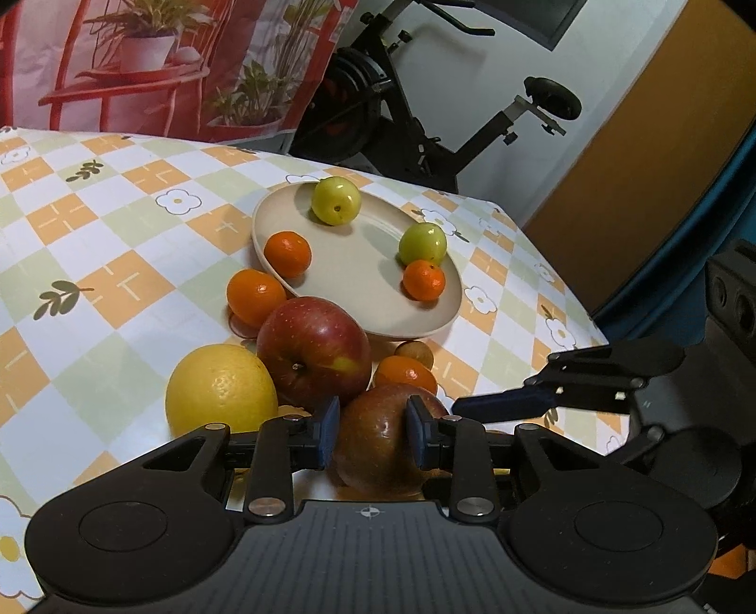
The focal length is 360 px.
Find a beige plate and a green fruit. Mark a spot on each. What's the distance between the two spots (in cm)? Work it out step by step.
Beige plate: pixel (355, 269), depth: about 31.0 cm
Green fruit: pixel (424, 242), depth: about 32.0 cm
Offset across the image: about 6.9 cm
Depth offset = 32.0 - 31.0 = 1.0 cm
Straight-line distance = sqrt(offset across the image^2 + depth offset^2) = sqrt(6.9^2 + 1.0^2) = 7.0 cm
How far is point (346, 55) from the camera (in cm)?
104.1
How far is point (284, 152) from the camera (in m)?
1.25
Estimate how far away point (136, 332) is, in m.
0.19
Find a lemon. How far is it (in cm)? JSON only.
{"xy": [219, 382], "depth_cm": 14.1}
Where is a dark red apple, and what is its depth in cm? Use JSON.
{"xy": [313, 350], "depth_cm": 17.5}
